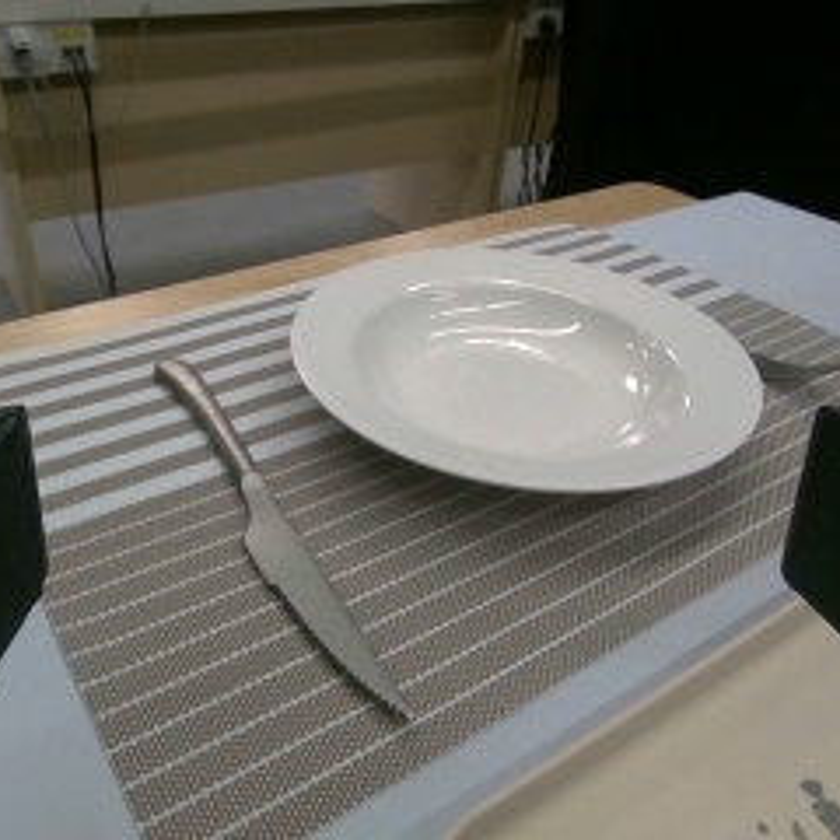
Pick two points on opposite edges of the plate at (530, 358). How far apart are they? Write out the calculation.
True size ≈ 20.5 cm
Edges: (291, 333), (760, 411)
Apparent size = √((760 - 291)² + (411 - 333)²) = 475 px
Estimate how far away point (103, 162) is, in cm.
147.1
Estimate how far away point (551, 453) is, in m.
0.333
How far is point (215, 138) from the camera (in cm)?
157.1
